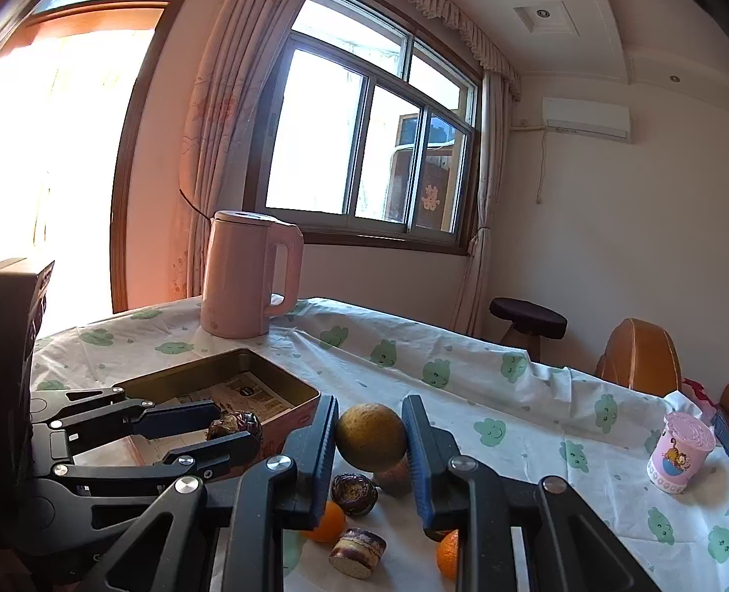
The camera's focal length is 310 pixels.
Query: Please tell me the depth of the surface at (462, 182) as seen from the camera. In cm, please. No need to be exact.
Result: ~225 cm
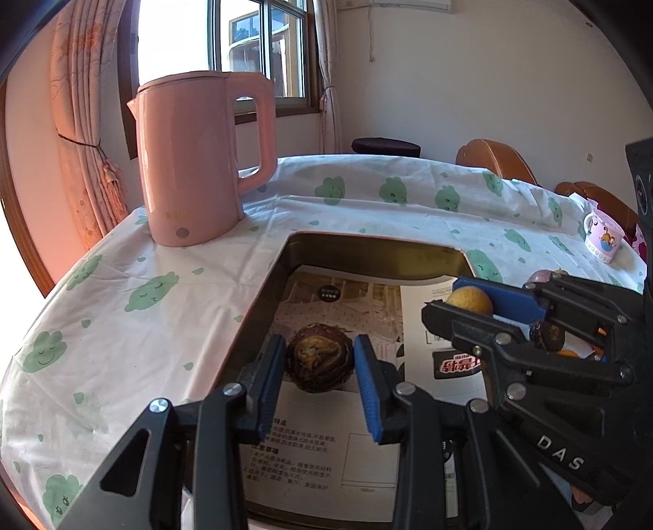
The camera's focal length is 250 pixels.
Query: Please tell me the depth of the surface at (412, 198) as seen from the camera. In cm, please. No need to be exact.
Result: ~36 cm
